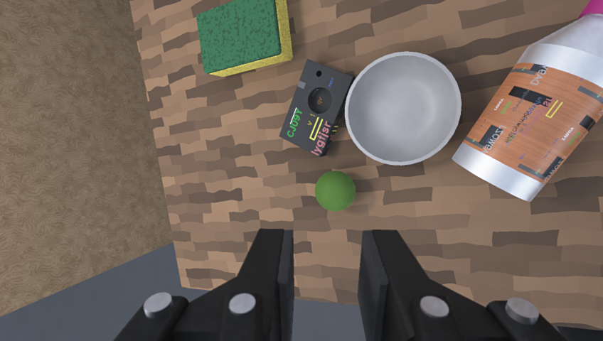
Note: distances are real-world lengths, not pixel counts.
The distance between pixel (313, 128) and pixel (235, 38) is 0.123 m.
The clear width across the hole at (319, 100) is 0.025 m.
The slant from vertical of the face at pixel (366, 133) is 43°.
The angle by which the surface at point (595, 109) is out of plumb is 47°.
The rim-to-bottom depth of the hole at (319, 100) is 0.010 m.
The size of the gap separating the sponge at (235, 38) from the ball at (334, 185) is 0.124 m.
